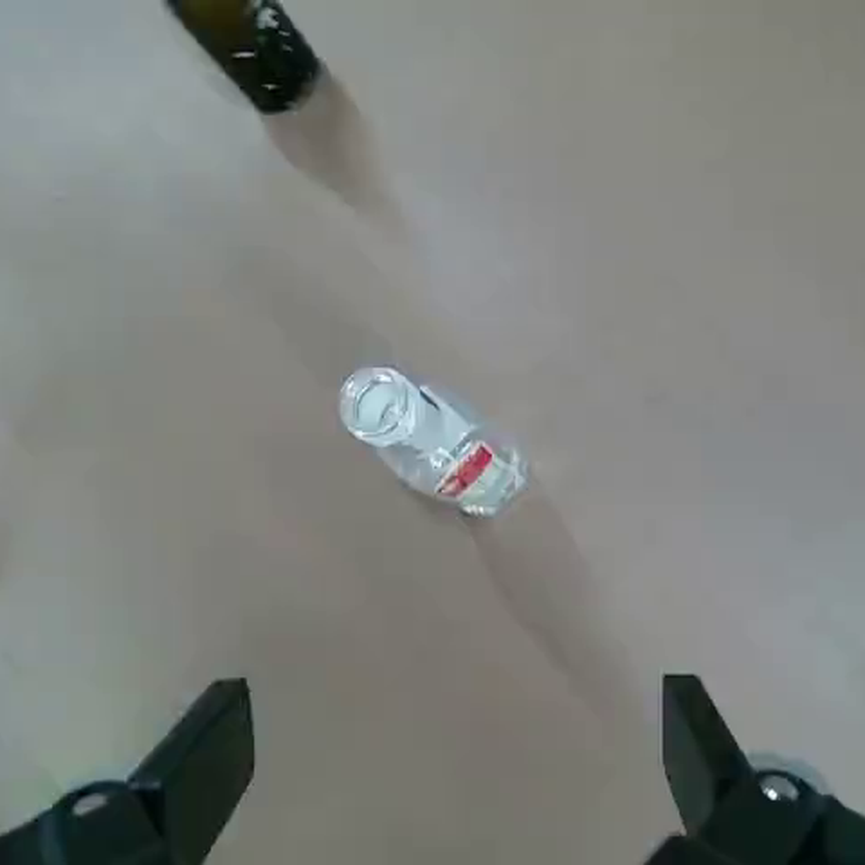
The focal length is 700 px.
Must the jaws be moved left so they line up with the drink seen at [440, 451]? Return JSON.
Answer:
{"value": true}
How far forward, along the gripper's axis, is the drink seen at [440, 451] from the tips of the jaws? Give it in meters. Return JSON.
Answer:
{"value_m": 0.262}
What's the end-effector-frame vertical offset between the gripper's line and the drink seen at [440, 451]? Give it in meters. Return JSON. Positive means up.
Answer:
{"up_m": 0.015}
